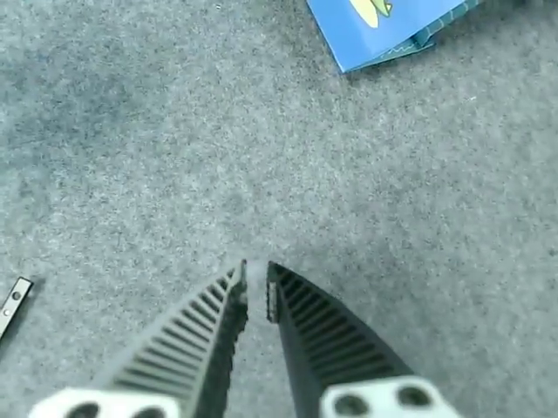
Prompt: camera distance: the surface at [60, 130] less than the surface at [483, 125]? True or false?
Response: True

Prompt: How far from the camera would you say the surface at [64, 353] is? No need to be exact.
Response: 20 centimeters

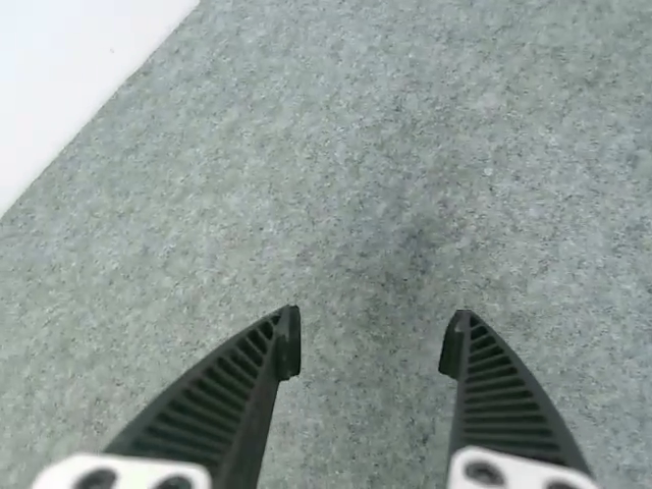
Prompt: camera distance: the surface at [565, 40] less than the surface at [143, 196]? True or false?
Response: True

Prompt: How far from the camera would you say the surface at [408, 83] is? No need to be exact.
Response: 30 centimeters

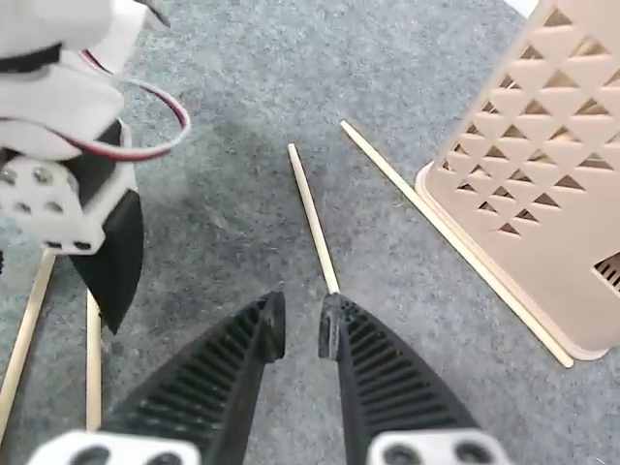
Prompt: camera distance: the surface at [198, 180] less than the surface at [91, 332]? True or false?
Response: False

Prompt: How far from the camera would you say the surface at [549, 256] is? No need to be exact.
Response: 22 centimeters

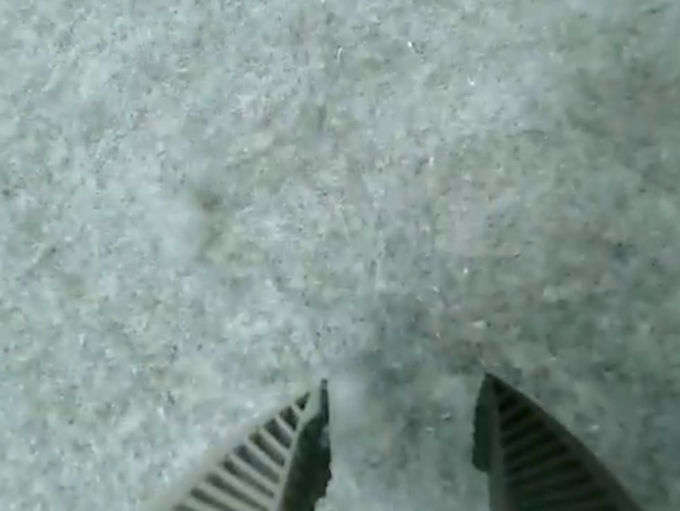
Prompt: How far from the camera would you say the surface at [640, 37] is? No need to be exact.
Response: 15 centimeters

